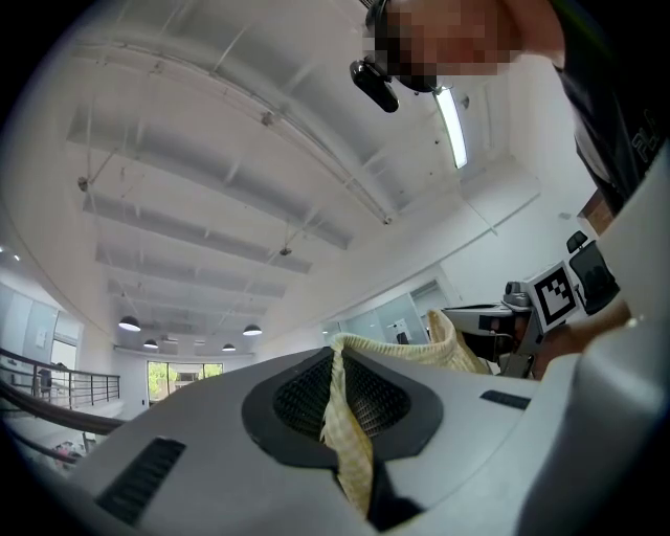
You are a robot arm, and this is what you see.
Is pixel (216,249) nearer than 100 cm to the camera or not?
No
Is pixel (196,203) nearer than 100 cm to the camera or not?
No
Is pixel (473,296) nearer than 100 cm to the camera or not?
No
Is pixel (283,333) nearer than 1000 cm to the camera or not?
Yes
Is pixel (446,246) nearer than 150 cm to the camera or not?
No
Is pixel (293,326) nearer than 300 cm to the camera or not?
No
